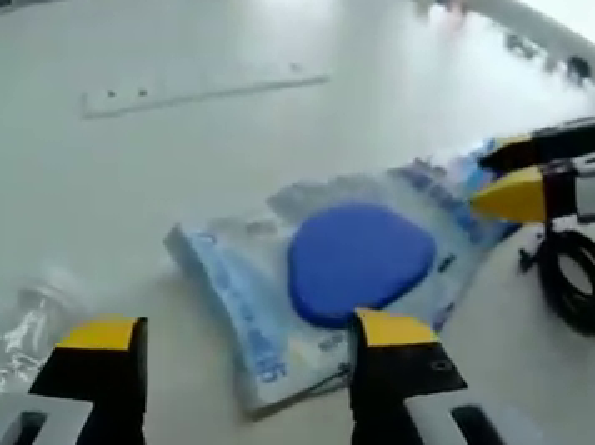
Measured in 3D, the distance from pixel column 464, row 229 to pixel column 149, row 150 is 25.4cm.
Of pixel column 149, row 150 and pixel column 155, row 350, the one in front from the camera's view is pixel column 155, row 350.
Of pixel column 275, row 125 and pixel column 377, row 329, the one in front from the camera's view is pixel column 377, row 329.
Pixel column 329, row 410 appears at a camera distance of 16.2cm.
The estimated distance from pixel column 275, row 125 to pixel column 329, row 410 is 24.8cm.
